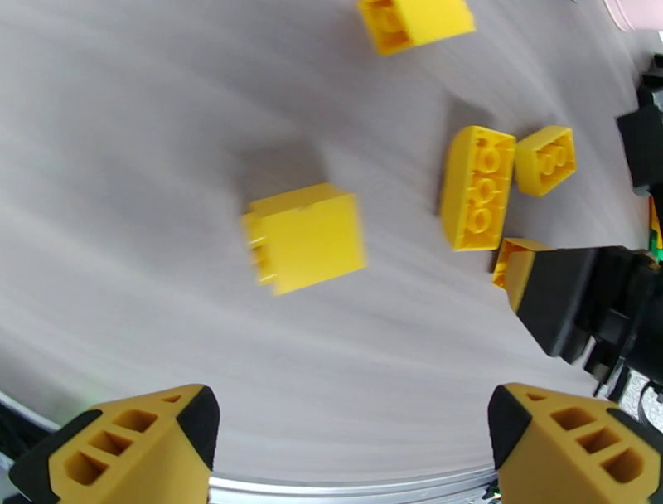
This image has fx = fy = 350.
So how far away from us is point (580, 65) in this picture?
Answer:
20.7cm
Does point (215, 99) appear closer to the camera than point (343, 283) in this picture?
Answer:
Yes
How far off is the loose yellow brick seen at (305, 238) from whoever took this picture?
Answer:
13.1cm
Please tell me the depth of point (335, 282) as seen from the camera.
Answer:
17.7cm
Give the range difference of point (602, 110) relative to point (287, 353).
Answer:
5.3cm
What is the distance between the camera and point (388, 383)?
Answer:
21.4cm
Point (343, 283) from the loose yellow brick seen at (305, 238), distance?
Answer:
5.5cm
